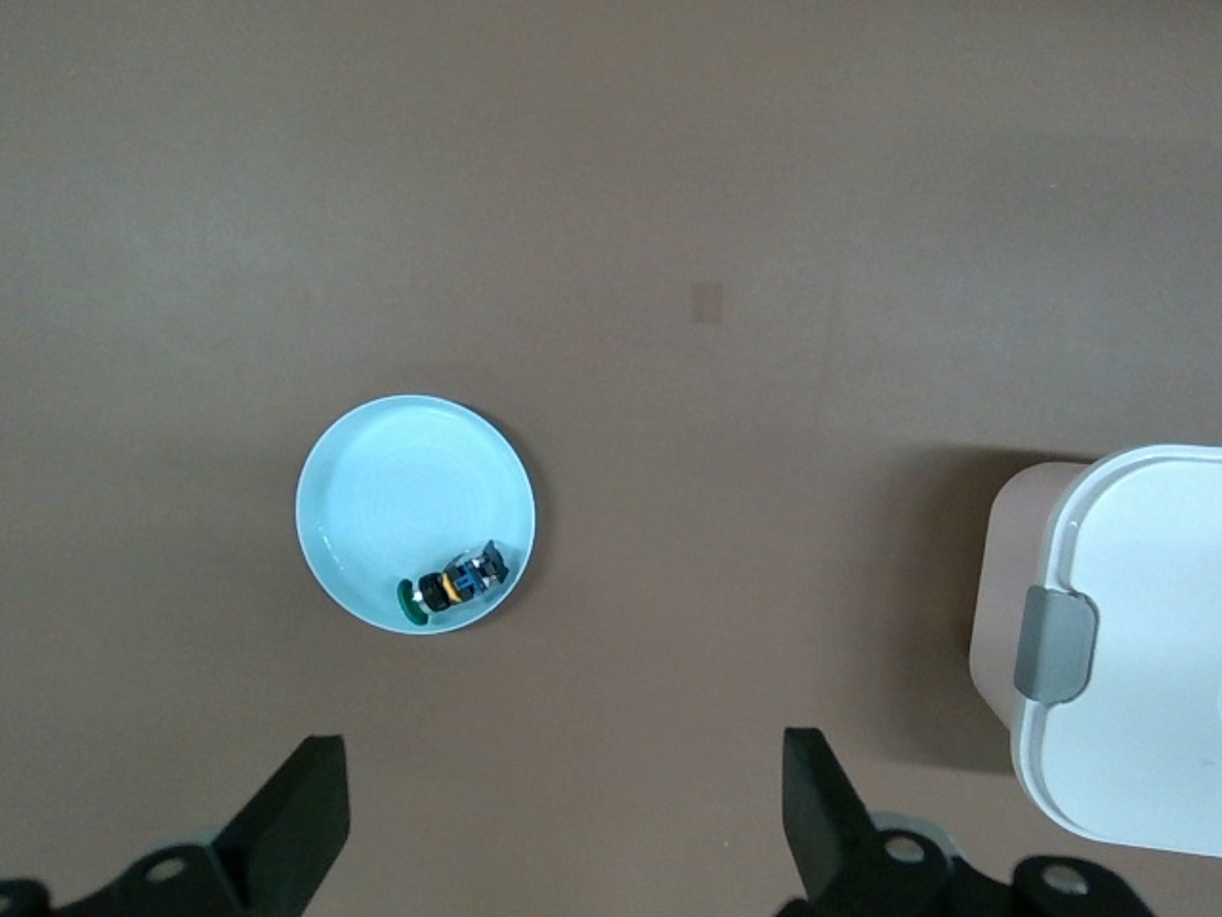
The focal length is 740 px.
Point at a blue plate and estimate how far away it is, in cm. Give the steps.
Position in the image: (409, 482)
Edges: (296, 514), (533, 514)
Span in the image = 533 - 296 = 237 px
Real span ~ 18.4 cm
Distance = focal length * real span / span in the image = 740 * 18.4 / 237 = 57.5 cm
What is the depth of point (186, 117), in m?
0.552
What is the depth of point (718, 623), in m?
0.581
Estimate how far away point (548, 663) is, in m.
0.591
